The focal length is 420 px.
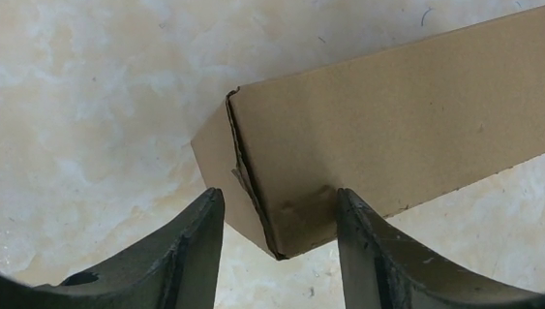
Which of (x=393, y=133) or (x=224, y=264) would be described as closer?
(x=393, y=133)

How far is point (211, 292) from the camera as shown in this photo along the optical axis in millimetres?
127

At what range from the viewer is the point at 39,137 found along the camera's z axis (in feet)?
0.96

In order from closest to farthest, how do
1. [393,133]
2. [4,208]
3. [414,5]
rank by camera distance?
[393,133], [4,208], [414,5]

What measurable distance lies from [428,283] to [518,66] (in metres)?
0.14

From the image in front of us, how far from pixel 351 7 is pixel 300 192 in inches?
10.04

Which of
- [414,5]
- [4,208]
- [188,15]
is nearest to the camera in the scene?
[4,208]

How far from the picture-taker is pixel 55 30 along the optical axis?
29.7 centimetres

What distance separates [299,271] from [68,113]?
210 millimetres

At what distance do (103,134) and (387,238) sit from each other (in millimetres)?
256

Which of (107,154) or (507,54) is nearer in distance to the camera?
(507,54)

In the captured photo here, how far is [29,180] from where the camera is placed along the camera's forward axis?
29.0cm

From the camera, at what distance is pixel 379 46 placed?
36.0 centimetres

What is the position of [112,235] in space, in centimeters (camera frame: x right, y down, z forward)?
(-11.5, 5.8, 30.2)

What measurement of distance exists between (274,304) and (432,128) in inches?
8.62

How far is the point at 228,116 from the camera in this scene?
0.15 metres

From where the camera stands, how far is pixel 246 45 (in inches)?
13.03

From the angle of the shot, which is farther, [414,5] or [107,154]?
[414,5]

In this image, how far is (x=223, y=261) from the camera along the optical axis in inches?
12.61

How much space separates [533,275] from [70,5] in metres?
0.46

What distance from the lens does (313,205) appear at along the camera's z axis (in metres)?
0.15

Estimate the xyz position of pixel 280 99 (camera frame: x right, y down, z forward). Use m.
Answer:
(0.003, -0.020, 0.149)

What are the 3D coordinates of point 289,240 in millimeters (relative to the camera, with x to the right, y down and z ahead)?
(6, 30, 148)
